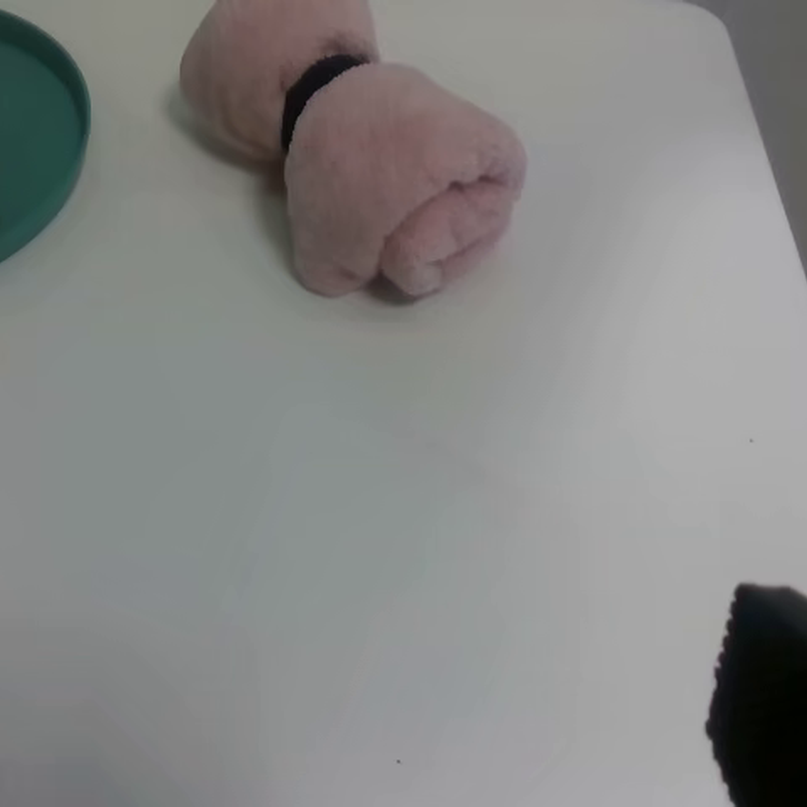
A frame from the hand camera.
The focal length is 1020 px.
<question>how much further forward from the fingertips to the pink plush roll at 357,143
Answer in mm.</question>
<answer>339</answer>
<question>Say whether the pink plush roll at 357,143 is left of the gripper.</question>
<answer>no</answer>
